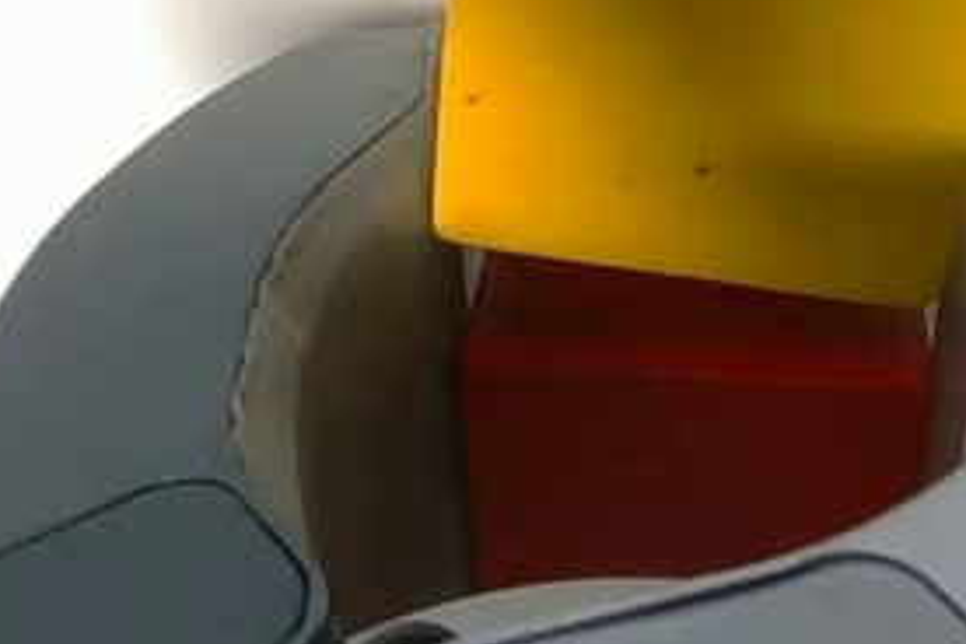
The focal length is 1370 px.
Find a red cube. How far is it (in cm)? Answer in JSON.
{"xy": [666, 428], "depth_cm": 11.3}
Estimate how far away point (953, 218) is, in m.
0.099
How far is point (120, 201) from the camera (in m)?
0.099
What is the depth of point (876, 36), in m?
0.093
